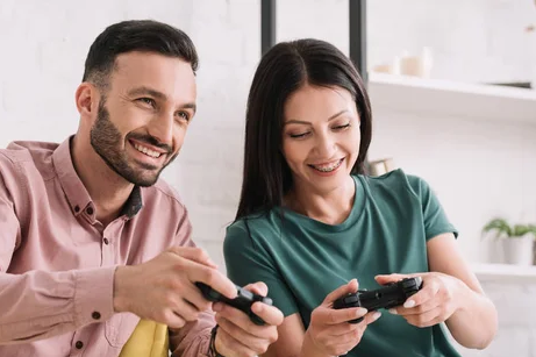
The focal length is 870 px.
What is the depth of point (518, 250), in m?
2.812
